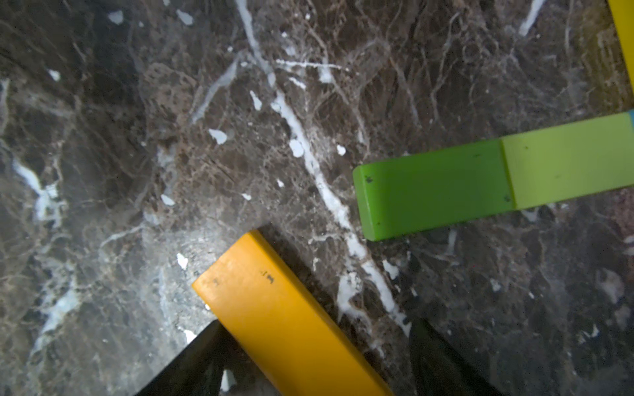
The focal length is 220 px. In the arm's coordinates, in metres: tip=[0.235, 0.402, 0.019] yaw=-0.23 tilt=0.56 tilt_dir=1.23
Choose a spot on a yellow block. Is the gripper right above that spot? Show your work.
Yellow block: pixel (258, 299)
Where the gripper would land: (315, 330)
Offset right in the picture ≈ -0.023 m
Offset up in the picture ≈ 0.015 m
Picture right, in the arm's axes = (cos(yaw), sin(yaw)) = (cos(-0.23), sin(-0.23)) = (0.974, -0.228)
Picture up, in the arm's axes = (-sin(yaw), cos(yaw)) = (0.228, 0.974)
Move = offset right × picture right + offset up × picture up = -0.023 × (0.974, -0.228) + 0.015 × (0.228, 0.974) = (-0.019, 0.020) m
New position = tip + move = (0.235, 0.402) + (-0.019, 0.020) = (0.216, 0.422) m
Distance to move = √((-0.019)² + 0.020²) = 0.028 m
Lined up (within 0.02 m)? 0.028 ≥ 0.02, so no
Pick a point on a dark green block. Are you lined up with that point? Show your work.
Dark green block: pixel (430, 190)
Where the gripper would land: (315, 330)
Offset right in the picture ≈ 0.046 m
Offset up in the picture ≈ 0.055 m
Picture right, in the arm's axes = (cos(yaw), sin(yaw)) = (cos(-0.23), sin(-0.23)) = (0.974, -0.228)
Picture up, in the arm's axes = (-sin(yaw), cos(yaw)) = (0.228, 0.974)
Move = offset right × picture right + offset up × picture up = 0.046 × (0.974, -0.228) + 0.055 × (0.228, 0.974) = (0.057, 0.043) m
New position = tip + move = (0.235, 0.402) + (0.057, 0.043) = (0.292, 0.445) m
Distance to move = √(0.057² + 0.043²) = 0.071 m
Lined up (within 0.02 m)? 0.071 ≥ 0.02, so no
